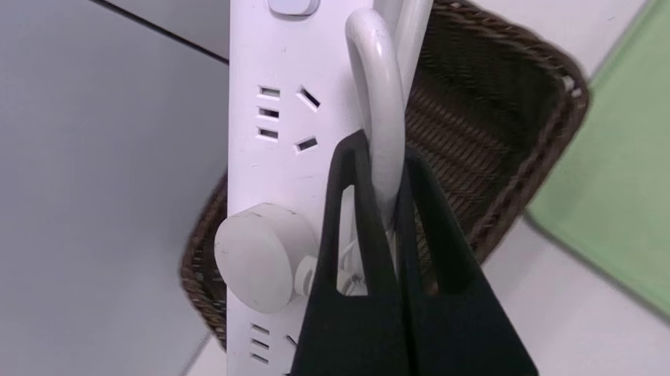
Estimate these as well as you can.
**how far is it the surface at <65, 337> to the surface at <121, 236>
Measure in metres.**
0.103 m

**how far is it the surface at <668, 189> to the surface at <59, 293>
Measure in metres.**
0.436 m

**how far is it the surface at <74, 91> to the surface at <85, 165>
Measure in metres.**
0.054 m

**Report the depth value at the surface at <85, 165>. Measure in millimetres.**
303 mm

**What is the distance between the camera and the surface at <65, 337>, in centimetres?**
38.3 cm

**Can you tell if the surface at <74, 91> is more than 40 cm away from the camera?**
Nope

